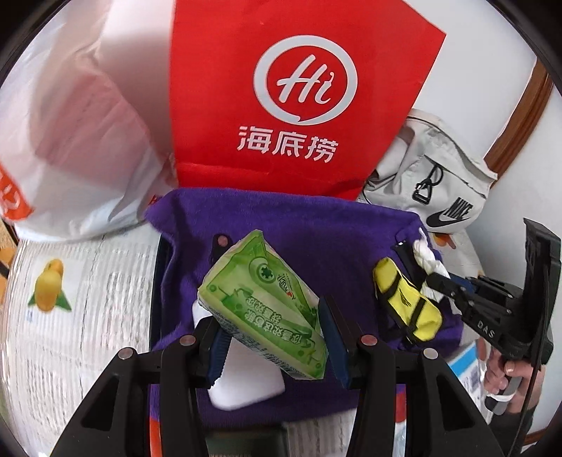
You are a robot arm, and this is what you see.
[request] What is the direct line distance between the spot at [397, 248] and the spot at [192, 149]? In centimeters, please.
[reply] ~28 cm
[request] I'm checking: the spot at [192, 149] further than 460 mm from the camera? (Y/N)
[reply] N
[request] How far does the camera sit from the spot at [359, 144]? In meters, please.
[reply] ~0.19 m
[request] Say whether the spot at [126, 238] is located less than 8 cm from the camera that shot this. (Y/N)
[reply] N
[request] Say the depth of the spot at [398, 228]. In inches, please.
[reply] ~11 in
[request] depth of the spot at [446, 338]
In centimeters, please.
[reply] ~19 cm
